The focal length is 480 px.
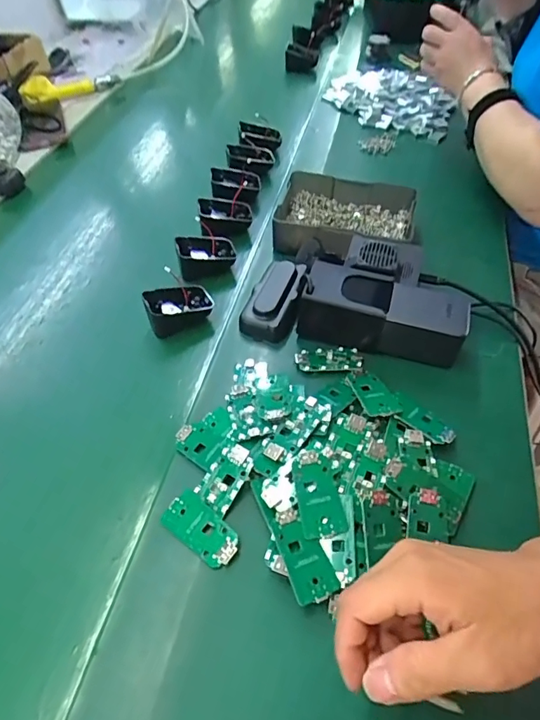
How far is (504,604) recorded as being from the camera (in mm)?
239

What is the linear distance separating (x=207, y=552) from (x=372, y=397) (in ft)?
0.626

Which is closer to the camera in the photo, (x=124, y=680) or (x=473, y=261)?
(x=124, y=680)

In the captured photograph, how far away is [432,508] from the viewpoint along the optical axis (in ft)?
1.182

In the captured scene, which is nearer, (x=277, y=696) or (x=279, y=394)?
(x=277, y=696)

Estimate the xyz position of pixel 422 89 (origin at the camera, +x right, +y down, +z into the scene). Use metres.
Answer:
(0.269, -0.476, 0.846)

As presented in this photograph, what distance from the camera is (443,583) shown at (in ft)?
0.802

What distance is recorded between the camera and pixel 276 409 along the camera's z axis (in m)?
0.413

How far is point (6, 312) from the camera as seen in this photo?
1.802 ft

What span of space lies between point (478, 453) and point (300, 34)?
0.965 metres

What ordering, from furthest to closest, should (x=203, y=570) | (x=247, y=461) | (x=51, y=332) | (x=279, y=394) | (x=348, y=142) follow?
(x=348, y=142) > (x=51, y=332) > (x=279, y=394) > (x=247, y=461) > (x=203, y=570)

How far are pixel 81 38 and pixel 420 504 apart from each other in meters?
1.336

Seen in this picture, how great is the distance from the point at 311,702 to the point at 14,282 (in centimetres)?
54.2

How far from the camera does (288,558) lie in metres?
0.337

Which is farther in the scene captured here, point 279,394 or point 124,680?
point 279,394

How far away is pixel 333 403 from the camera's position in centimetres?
43.1

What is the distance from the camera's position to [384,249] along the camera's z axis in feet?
1.625

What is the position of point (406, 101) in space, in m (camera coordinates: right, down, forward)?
(0.236, -0.447, 0.832)

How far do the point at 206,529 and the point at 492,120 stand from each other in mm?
582

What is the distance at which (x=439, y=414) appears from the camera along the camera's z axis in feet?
1.418

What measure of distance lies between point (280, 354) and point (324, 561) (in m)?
0.207

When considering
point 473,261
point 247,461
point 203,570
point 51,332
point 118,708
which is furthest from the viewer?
point 473,261

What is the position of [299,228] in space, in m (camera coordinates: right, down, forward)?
(0.034, -0.149, 0.548)
